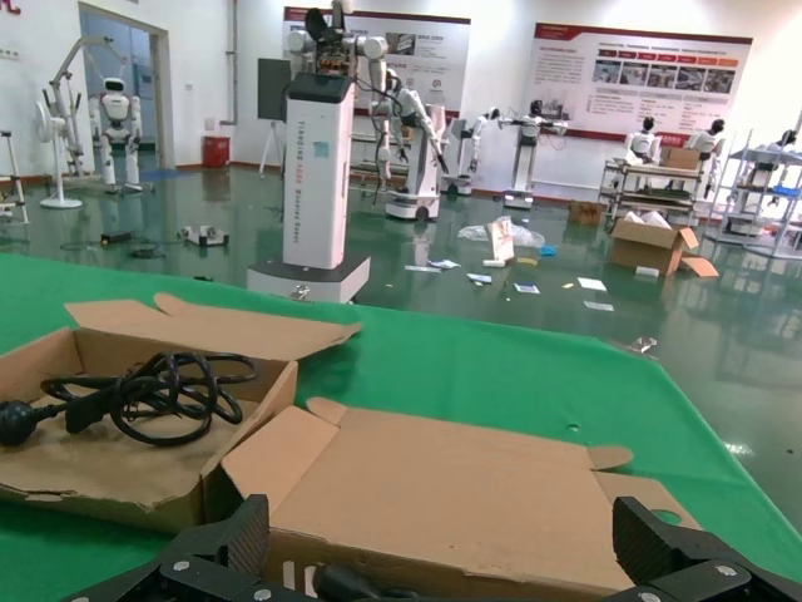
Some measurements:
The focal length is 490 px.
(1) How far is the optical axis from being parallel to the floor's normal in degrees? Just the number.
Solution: 70
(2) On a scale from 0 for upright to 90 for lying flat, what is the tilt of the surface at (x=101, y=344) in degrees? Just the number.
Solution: 7
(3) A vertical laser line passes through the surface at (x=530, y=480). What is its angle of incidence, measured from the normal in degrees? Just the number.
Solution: 12
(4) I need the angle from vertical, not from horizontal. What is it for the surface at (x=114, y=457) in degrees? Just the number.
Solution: 89
